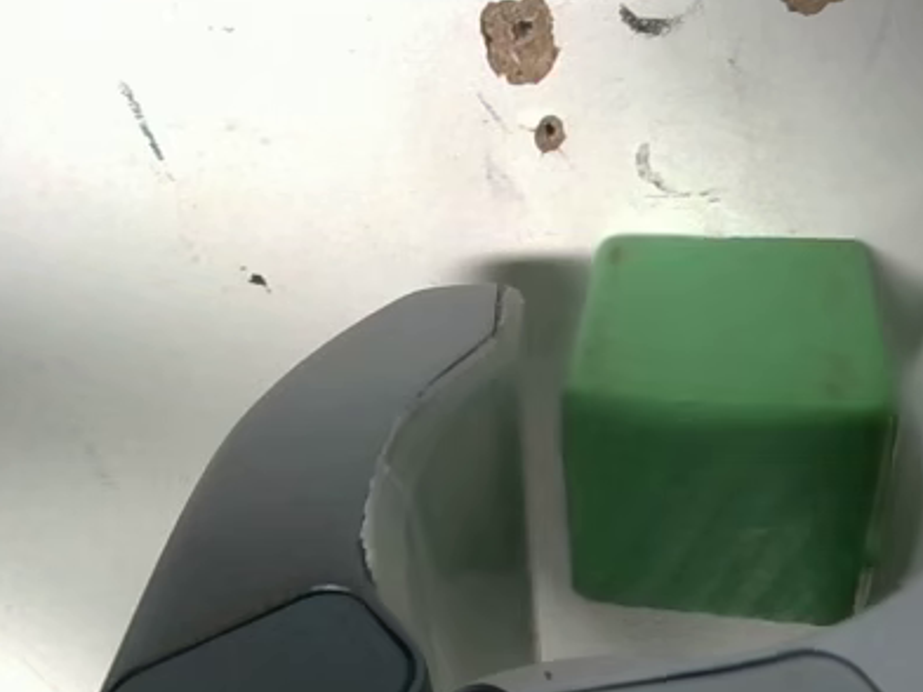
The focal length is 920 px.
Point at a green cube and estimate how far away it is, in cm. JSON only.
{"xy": [724, 422], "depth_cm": 10.7}
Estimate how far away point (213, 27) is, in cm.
13.5
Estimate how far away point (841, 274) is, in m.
0.126
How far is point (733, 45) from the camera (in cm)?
12.2
